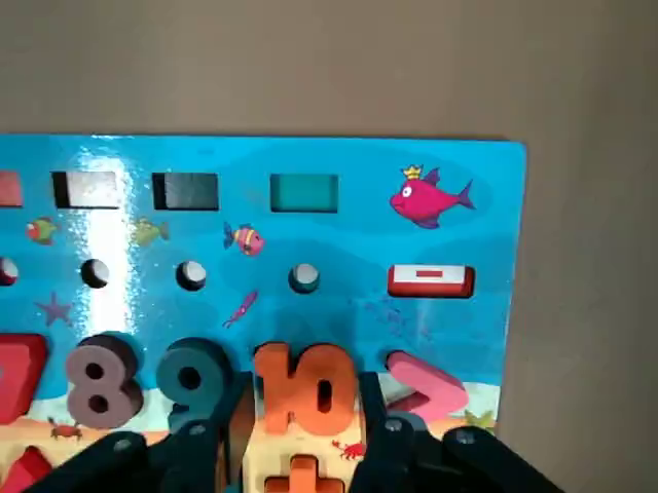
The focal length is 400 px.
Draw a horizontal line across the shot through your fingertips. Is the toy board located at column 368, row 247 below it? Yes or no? No.
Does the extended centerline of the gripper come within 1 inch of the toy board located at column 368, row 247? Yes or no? No.
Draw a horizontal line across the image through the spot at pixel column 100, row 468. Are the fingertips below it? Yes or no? No.
